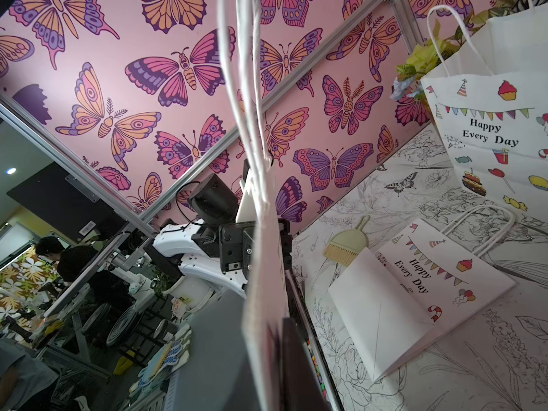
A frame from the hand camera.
**Question:** How much reach is still needed along the approach axis to get level with the bag located at (518, 93) in centimeters?
**Answer:** 25.4cm in the pointing direction.

**Question:** Sideways adjustment for the bag located at (518, 93) in centimeters?
**Answer:** My estimate is 30.2cm right.

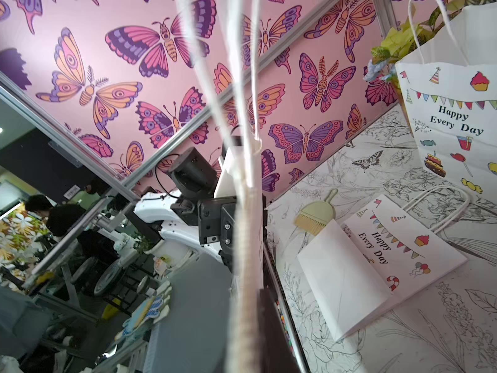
**Question:** How much reach is still needed along the approach axis to get level with the bag located at (478, 79) in centimeters?
**Answer:** 24.6cm in the pointing direction.

**Question:** Sideways adjustment for the bag located at (478, 79) in centimeters?
**Answer:** My estimate is 29.6cm right.

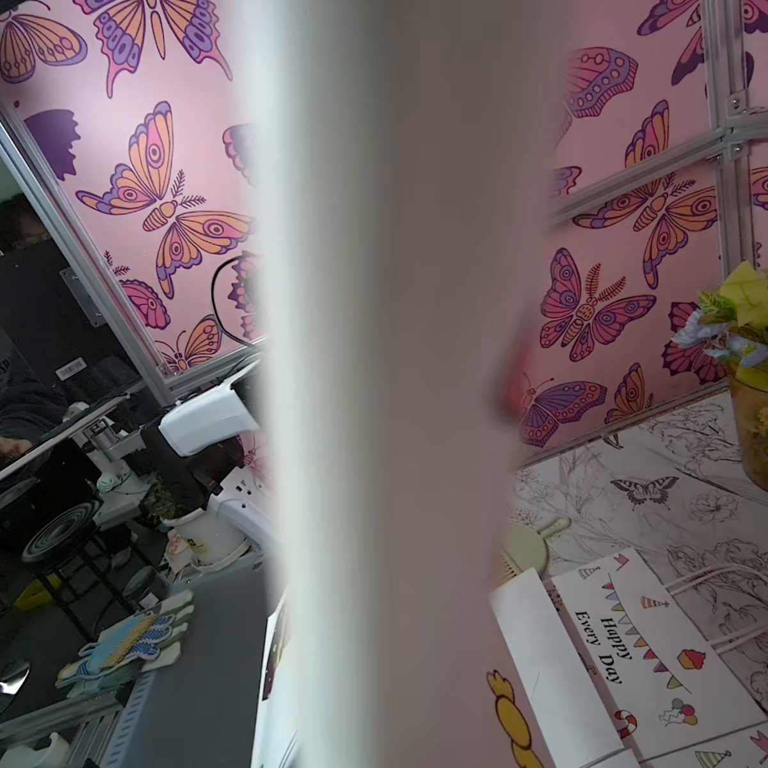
**Question:** Sideways adjustment for the paper located at (675, 699) in centimeters?
**Answer:** My estimate is 4.8cm right.

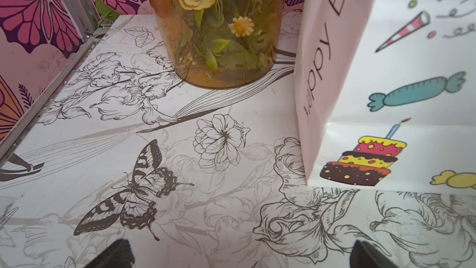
**Question:** Sideways adjustment for the bag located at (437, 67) in centimeters?
**Answer:** My estimate is 8.5cm right.

